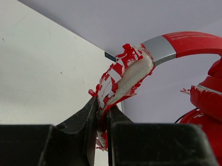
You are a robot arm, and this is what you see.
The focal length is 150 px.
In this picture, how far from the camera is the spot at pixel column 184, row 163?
Looks like 2.9 cm.
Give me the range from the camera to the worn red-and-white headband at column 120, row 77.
9.8 cm from the camera.
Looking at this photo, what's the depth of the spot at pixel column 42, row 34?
Around 53.4 cm.
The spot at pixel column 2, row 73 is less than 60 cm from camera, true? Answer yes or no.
yes
